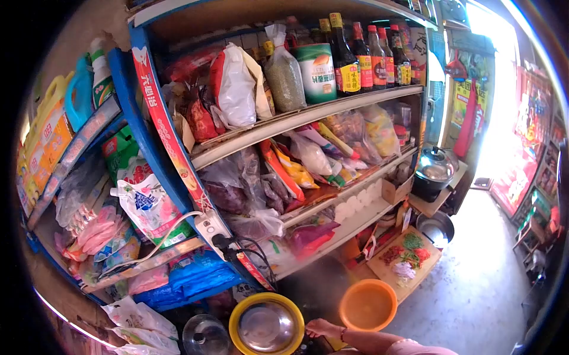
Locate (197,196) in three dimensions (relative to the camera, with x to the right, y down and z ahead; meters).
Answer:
(-0.220, 0.025, 0.370)

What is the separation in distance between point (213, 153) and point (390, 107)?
82.9 cm

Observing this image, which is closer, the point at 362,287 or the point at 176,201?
the point at 176,201

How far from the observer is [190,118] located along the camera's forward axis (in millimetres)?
345

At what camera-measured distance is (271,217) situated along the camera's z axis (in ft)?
1.607

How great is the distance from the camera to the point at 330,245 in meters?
0.828

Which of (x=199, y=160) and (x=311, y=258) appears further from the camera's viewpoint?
(x=311, y=258)

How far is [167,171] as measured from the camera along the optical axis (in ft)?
1.039

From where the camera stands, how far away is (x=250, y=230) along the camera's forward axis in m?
0.494

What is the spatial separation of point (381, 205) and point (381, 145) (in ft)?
1.439

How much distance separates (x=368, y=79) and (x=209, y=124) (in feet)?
1.594

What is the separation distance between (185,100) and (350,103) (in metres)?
0.450

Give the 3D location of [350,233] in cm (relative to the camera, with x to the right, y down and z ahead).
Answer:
(27.8, 23.9, 85.9)

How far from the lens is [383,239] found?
3.857ft

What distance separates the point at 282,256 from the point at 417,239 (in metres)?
0.915

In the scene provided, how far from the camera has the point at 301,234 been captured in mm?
752

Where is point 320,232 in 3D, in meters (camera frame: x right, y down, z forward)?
(0.113, 0.208, 0.784)

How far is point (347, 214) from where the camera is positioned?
0.932 meters

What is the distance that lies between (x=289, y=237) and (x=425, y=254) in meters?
0.874

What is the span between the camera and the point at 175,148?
296 mm
